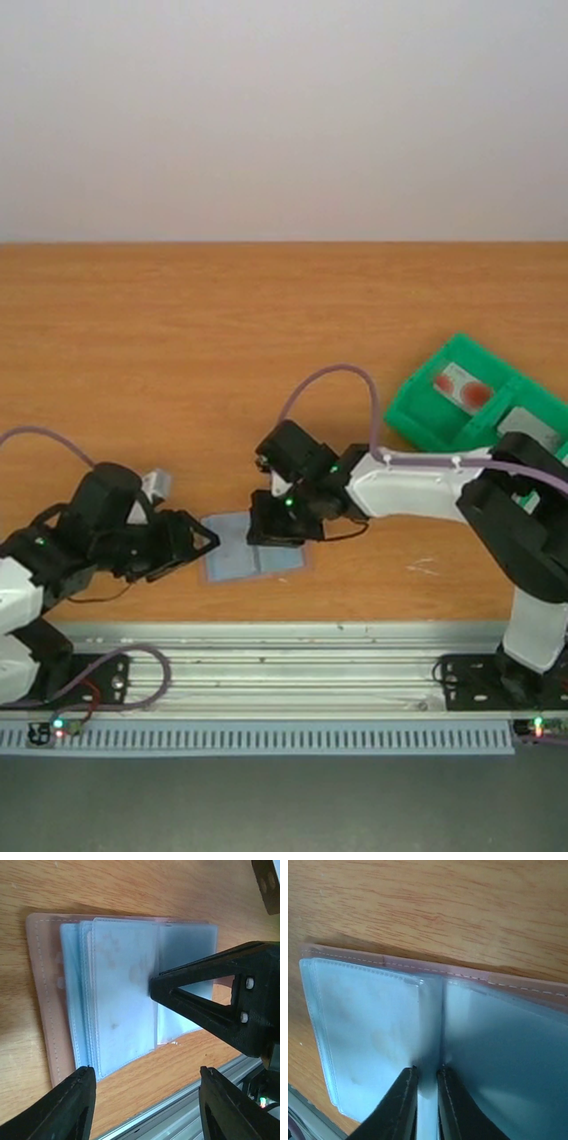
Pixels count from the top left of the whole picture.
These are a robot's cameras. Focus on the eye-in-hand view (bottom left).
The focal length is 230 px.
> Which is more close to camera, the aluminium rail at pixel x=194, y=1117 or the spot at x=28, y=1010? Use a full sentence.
Of the aluminium rail at pixel x=194, y=1117 and the spot at x=28, y=1010, the shallower in depth is the spot at x=28, y=1010.
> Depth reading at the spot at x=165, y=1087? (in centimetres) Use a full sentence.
The distance from the camera to the spot at x=165, y=1087 comes out to 21.8 centimeters.
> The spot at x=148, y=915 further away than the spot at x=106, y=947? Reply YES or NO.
YES
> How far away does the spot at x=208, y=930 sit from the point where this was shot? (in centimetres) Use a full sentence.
Looking through the camera, the spot at x=208, y=930 is about 19.2 centimeters away.
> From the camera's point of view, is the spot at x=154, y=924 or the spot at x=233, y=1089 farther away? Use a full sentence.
Seen from the camera, of the spot at x=233, y=1089 and the spot at x=154, y=924 the further one is the spot at x=154, y=924.
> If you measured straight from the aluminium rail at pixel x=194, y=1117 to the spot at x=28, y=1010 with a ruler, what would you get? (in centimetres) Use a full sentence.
Taking depth into account, the aluminium rail at pixel x=194, y=1117 and the spot at x=28, y=1010 are 24.0 centimeters apart.
